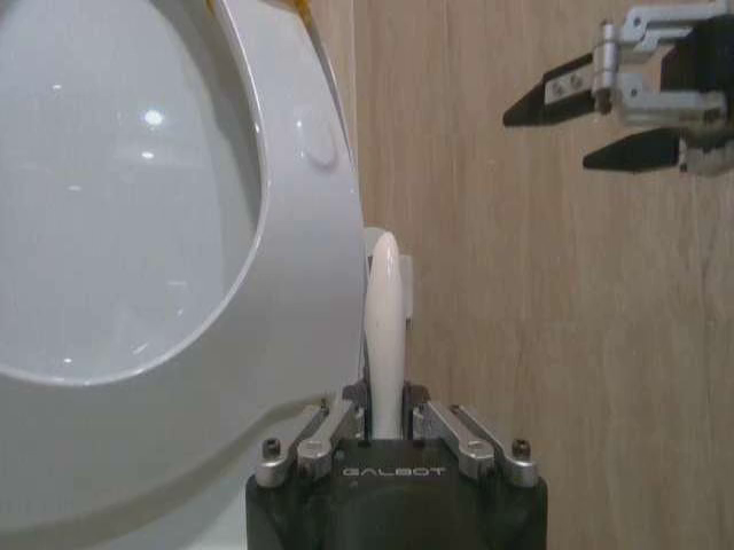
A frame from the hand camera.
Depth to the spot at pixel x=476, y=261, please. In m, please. It's 0.59 m away.
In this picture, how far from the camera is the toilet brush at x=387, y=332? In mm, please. Roughly 183 mm from the viewpoint.
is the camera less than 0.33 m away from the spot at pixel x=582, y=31 No
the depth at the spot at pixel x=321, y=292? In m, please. The camera is 0.27 m from the spot at pixel x=321, y=292.
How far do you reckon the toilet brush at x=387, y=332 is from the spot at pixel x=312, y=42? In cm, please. Approximately 26 cm.
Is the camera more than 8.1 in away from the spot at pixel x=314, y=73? Yes
